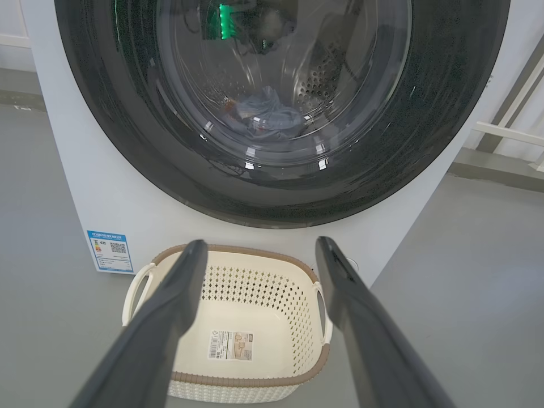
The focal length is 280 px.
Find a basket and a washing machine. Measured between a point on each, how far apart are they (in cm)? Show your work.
Basket: at (259, 309), depth ≈ 57.0 cm
Washing machine: at (254, 153), depth ≈ 41.7 cm
Difference in the image plane ≈ 29.4 cm
Depth difference = 57.0 - 41.7 = 15.3 cm
Total distance = sqrt(difference in the image plane^2 + depth difference^2) = sqrt(29.4^2 + 15.3^2) = 33.1 cm
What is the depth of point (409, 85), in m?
0.343
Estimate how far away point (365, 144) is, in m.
0.392
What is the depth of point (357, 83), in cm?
36.6
